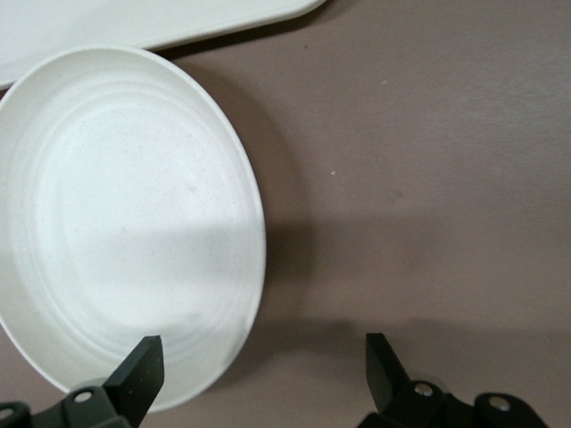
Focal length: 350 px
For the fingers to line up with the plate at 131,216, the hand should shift 8.2 centimetres left.
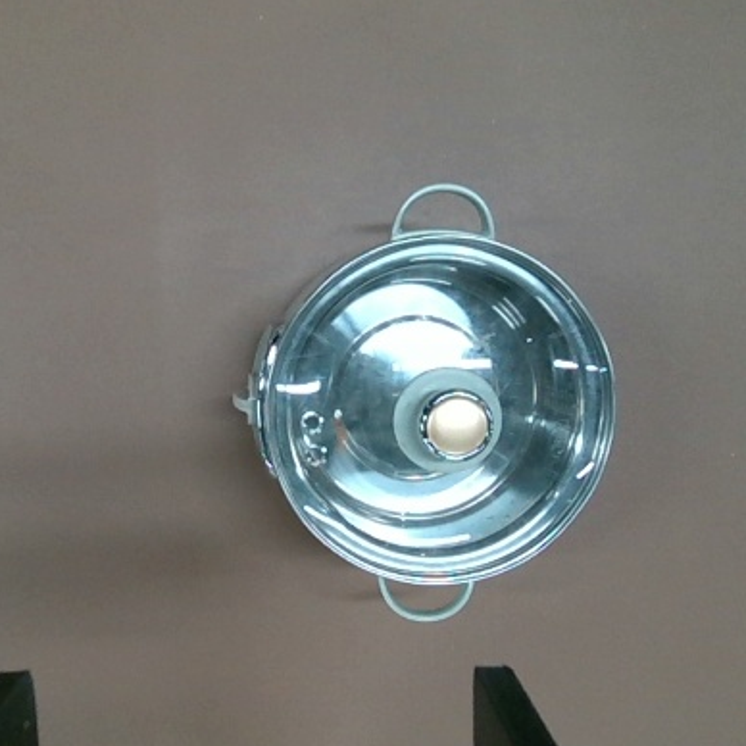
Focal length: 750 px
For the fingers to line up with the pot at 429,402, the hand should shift 9.1 centimetres right.
